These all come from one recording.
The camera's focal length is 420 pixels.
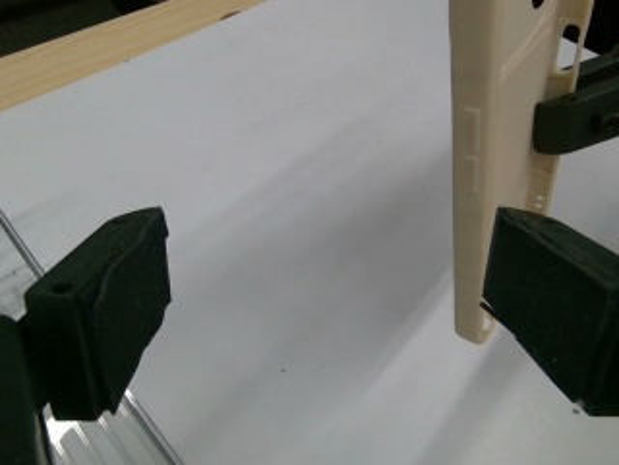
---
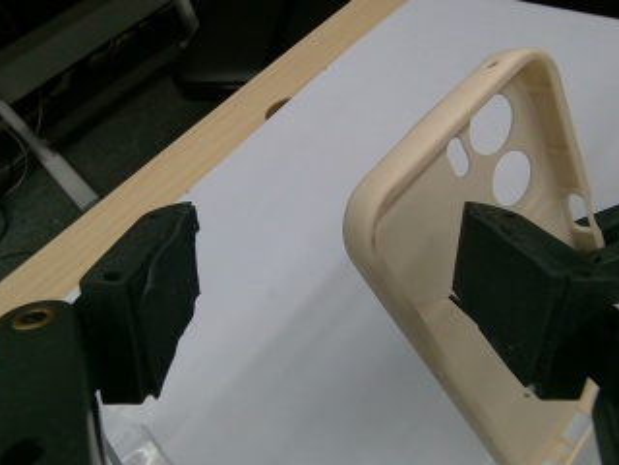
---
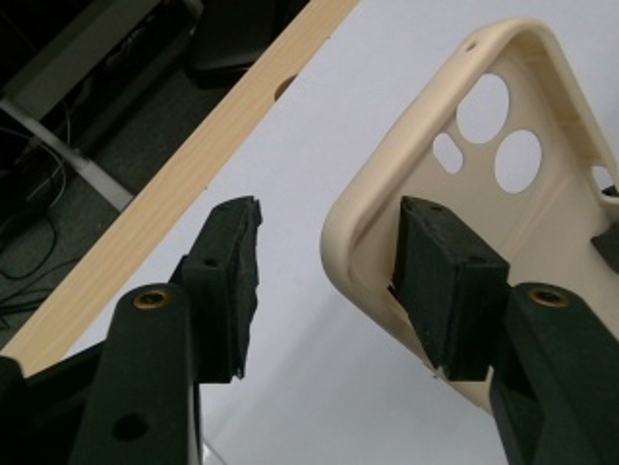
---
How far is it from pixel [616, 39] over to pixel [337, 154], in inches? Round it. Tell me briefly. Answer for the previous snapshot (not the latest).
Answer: Best guess: 11 in.
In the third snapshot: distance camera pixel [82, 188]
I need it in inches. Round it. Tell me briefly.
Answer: 59 in from the camera.
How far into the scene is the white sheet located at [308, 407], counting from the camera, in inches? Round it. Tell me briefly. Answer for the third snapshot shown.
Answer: 11 in from the camera.
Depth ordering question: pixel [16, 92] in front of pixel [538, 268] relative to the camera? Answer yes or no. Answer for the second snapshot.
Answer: no
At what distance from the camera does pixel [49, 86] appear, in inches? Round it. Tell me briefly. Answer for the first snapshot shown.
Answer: Depth: 14 in.
